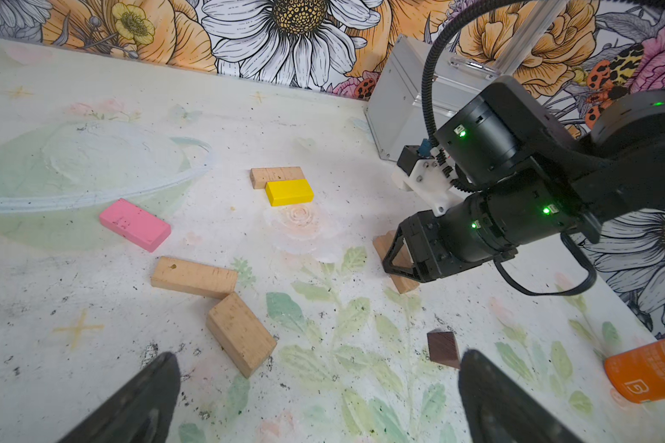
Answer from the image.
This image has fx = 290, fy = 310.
The real-world length of the pink block located at (x=135, y=224) comes to approximately 6 cm.
The scene depth at the pink block located at (x=135, y=224) is 29 cm.
Between the pink block located at (x=135, y=224) and the single tan block located at (x=276, y=175), the distance is 18 cm.
